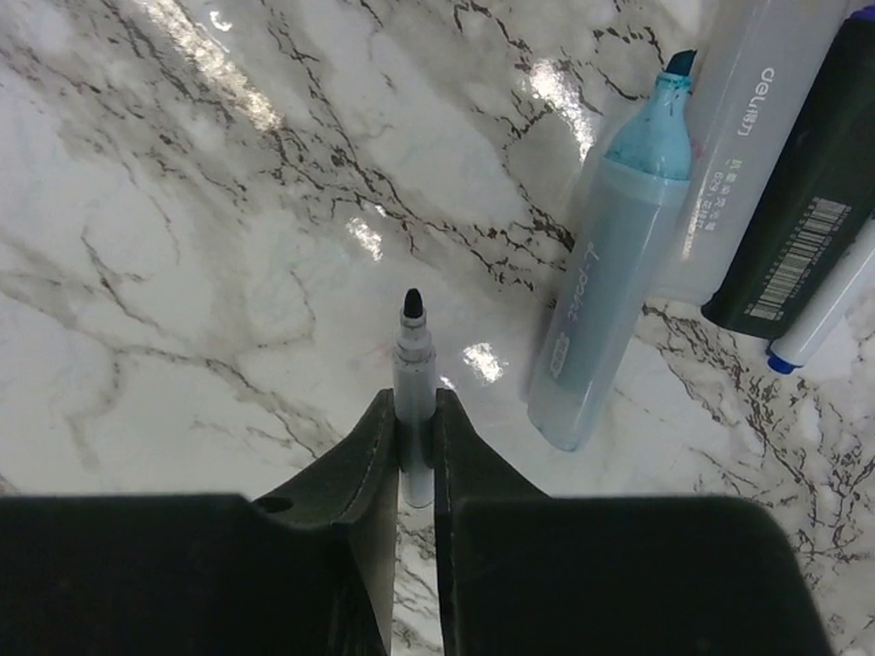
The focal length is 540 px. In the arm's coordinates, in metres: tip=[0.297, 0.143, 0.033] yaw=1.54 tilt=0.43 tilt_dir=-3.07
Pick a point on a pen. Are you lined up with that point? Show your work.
Pen: at (414, 372)
Where the gripper would land: (419, 401)
Offset right in the picture ≈ 0.001 m
Offset up in the picture ≈ 0.023 m
Picture right, in the arm's axes = (cos(yaw), sin(yaw)) = (cos(1.54), sin(1.54)) = (0.031, 1.000)
Picture up, in the arm's axes = (-sin(yaw), cos(yaw)) = (-1.000, 0.031)
Move = offset right × picture right + offset up × picture up = 0.001 × (0.031, 1.000) + 0.023 × (-1.000, 0.031) = (-0.023, 0.002) m
New position = tip + move = (0.297, 0.143) + (-0.023, 0.002) = (0.274, 0.145) m
Distance to move = √((-0.023)² + 0.002²) = 0.023 m
Lined up (within 0.02 m)? 0.023 ≥ 0.02, so no
